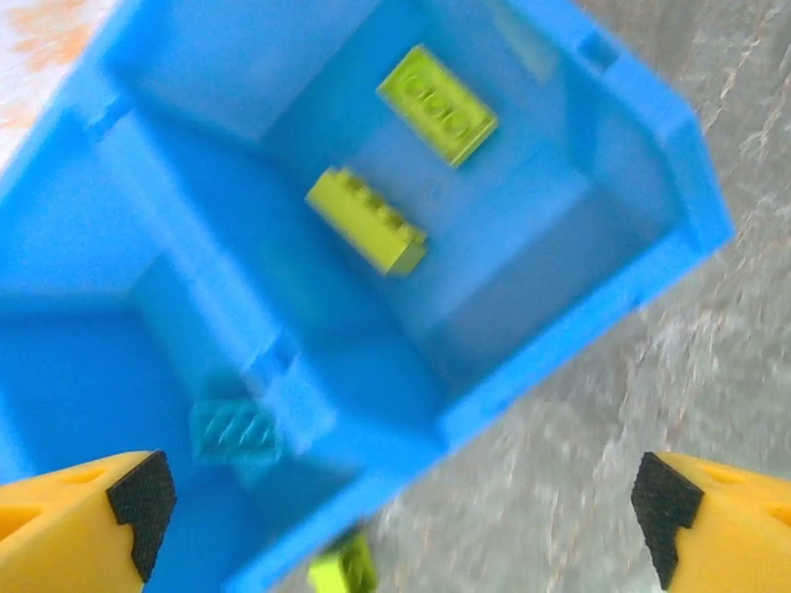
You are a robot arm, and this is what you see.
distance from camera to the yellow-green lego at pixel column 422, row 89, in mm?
Depth: 262 mm.
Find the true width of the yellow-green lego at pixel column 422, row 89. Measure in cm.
I'd put it at 3.3 cm.
